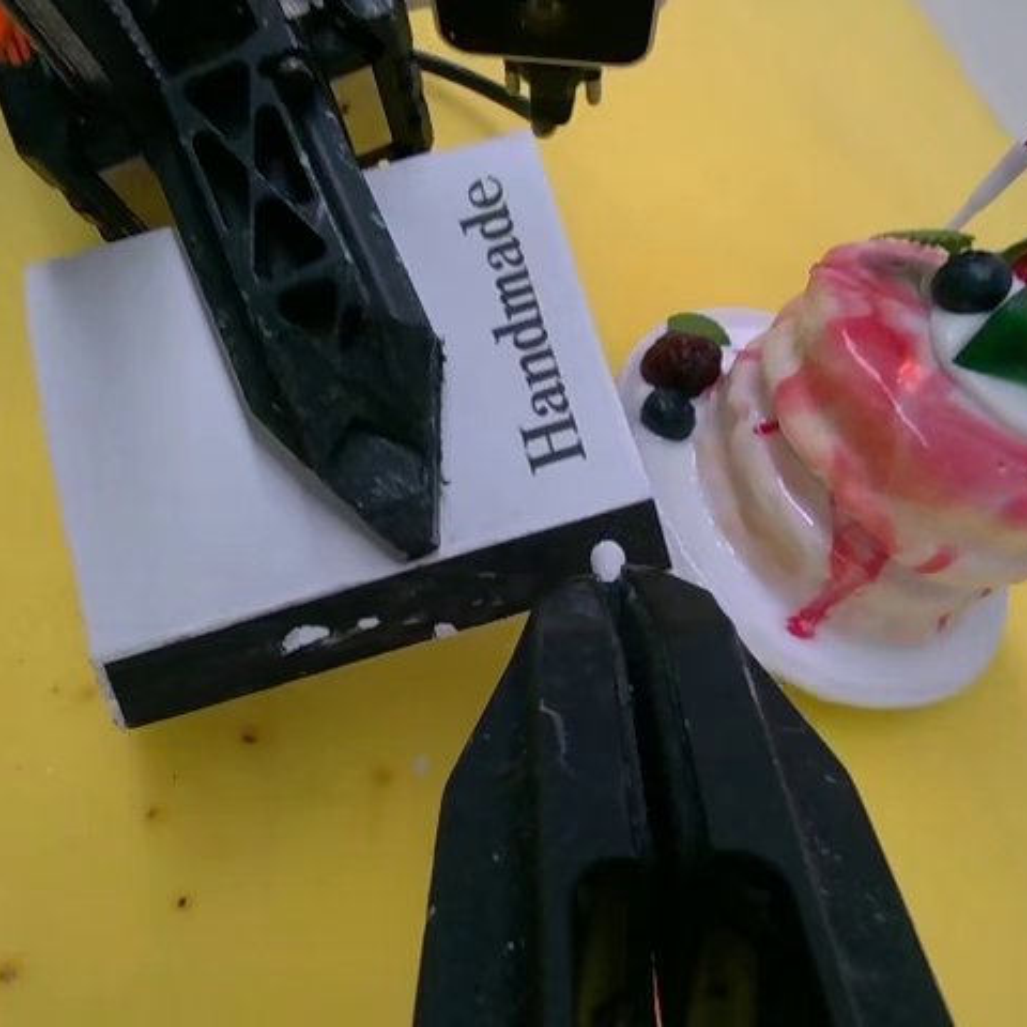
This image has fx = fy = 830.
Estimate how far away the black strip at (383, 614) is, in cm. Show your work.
True size: about 8.0 cm
Edge pixels: (116, 694), (660, 533)
Size in the image = sqrt((660 - 116)^2 + (694 - 533)^2) = 567 px
Distance from the camera = focal length * true size / size in the image = 830 * 8.0 / 567 = 11.7 cm
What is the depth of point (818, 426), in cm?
17.6
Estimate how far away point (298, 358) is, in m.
0.112
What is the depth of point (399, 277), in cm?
11.7
